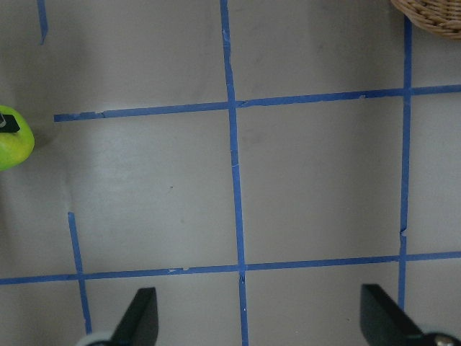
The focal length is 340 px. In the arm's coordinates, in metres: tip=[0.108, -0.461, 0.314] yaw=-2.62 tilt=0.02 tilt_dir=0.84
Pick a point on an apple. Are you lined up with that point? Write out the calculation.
Apple: pixel (16, 145)
Spot straight below the gripper: (244, 187)
Gap right in the picture ≈ -0.278 m
Gap up in the picture ≈ 0.069 m
Picture right, in the arm's axes = (cos(yaw), sin(yaw)) = (cos(-2.62), sin(-2.62)) = (-0.867, -0.498)
Picture up, in the arm's axes = (-sin(yaw), cos(yaw)) = (0.498, -0.867)
Move = gap right * picture right + gap up * picture up = -0.278 * (-0.867, -0.498) + 0.069 * (0.498, -0.867) = (0.275, 0.079) m
Goal = tip + move = (0.108, -0.461) + (0.275, 0.079) = (0.383, -0.382) m
Distance to move = sqrt(0.275^2 + 0.079^2) = 0.286 m
Lined up (within 0.02 m)? 0.286 >= 0.02, so no
